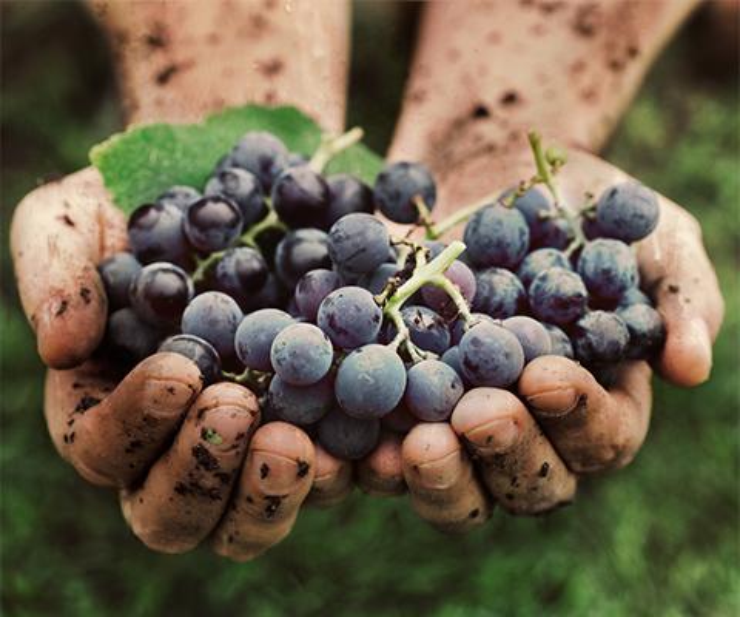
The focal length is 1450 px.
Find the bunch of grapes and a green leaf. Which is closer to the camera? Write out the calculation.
Bunch of grapes: pixel (378, 292), depth ≈ 37.7 cm
Green leaf: pixel (204, 148), depth ≈ 44.3 cm
Depths: 37.7 < 44.3
Closer: bunch of grapes
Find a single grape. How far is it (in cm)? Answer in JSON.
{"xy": [213, 321], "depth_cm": 37.6}
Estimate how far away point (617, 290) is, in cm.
39.6
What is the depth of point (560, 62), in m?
0.58
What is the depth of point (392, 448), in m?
0.37
